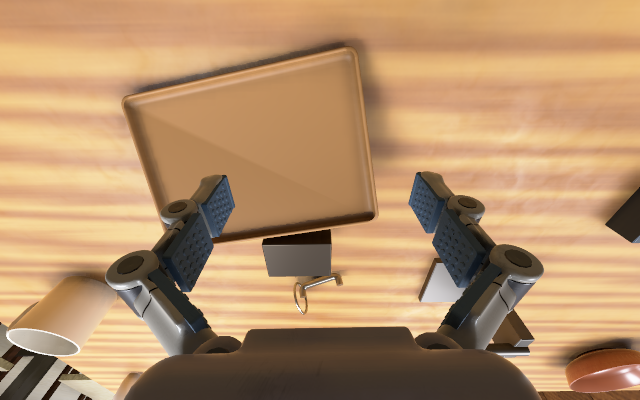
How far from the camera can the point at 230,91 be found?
0.237 m

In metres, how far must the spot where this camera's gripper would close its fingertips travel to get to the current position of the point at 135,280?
0.094

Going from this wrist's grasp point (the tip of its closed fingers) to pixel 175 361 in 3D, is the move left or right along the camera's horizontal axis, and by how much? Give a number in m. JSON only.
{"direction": "left", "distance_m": 0.029}

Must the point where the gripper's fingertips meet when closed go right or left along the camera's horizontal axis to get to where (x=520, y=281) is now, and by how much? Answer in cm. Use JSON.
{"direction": "right", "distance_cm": 6.5}

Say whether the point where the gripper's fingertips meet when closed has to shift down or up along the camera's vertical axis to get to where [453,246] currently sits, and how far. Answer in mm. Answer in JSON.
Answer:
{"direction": "down", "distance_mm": 26}

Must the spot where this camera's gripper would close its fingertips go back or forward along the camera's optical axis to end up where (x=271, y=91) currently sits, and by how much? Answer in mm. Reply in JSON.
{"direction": "forward", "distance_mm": 94}

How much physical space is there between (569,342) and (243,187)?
0.875 meters

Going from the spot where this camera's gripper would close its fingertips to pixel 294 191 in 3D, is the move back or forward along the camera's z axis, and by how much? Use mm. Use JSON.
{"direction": "forward", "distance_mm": 116}

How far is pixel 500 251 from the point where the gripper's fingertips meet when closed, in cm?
8.8

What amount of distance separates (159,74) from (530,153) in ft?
1.407

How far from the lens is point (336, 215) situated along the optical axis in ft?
0.848

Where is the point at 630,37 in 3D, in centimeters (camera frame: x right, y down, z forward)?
(29.1, -15.2, 22.1)

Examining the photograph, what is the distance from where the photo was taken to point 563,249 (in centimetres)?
39.2

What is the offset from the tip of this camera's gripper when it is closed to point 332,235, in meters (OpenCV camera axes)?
(0.019, 0.062, 0.230)

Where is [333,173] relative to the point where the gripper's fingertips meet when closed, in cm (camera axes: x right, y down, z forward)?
(1.3, -2.1, 10.8)

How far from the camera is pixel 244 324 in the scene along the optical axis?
0.531m

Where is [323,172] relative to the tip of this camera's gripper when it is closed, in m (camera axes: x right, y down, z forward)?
(0.003, -0.022, 0.109)

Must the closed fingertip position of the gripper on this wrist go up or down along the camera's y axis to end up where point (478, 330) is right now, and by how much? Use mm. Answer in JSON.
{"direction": "down", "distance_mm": 44}

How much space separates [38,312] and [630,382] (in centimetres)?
133.1

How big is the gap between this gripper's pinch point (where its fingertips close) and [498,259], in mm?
89
